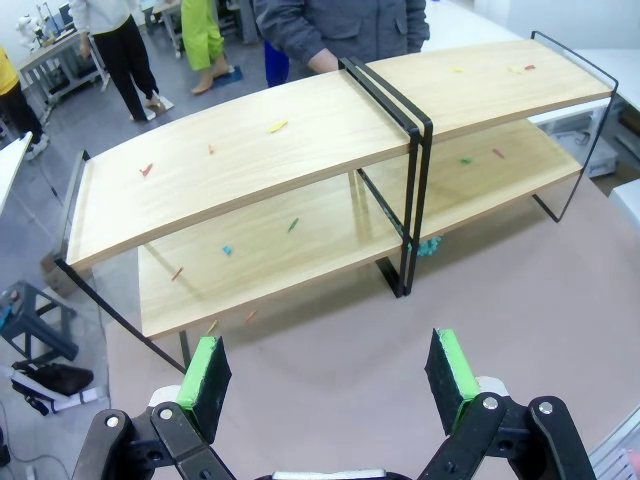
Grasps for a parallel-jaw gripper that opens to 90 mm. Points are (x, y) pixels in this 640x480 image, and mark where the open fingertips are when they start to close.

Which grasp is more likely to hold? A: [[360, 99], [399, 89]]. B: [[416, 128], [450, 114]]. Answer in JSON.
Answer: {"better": "A", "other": "off_balance"}

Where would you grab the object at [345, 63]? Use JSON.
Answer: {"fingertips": [[369, 117], [418, 102]]}

